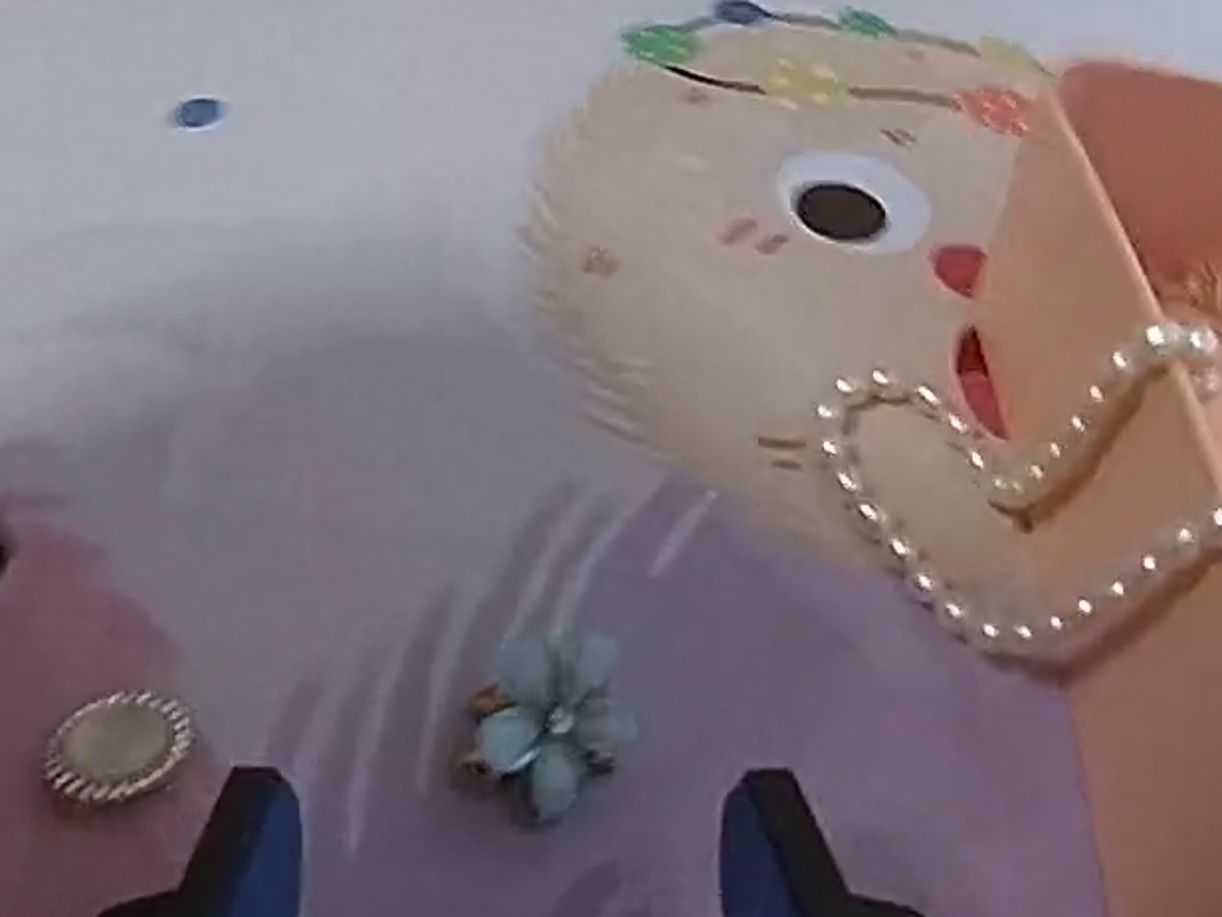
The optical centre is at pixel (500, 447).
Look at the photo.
Question: Compute the position of the blue flower brooch relative to the camera in metres. Axis convention: x right, y down, z forward.
Answer: (0.005, 0.030, 0.150)

